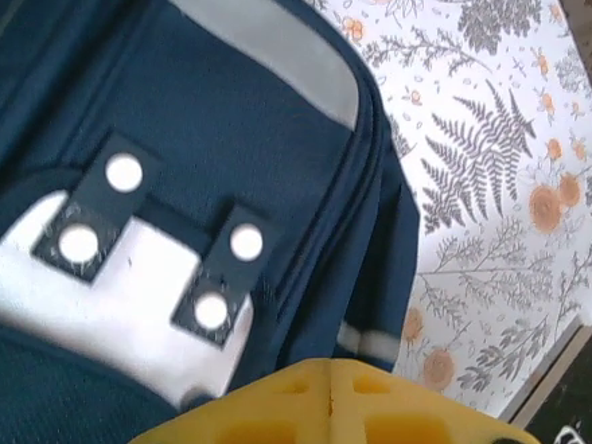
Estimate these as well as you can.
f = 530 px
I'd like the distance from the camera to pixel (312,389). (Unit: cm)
8 cm
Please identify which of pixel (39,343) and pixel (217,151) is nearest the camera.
pixel (39,343)
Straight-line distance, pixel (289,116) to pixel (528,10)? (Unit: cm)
32 cm
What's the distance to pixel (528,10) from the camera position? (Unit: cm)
45 cm
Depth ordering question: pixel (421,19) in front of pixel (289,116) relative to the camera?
no
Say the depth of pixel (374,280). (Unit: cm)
29 cm
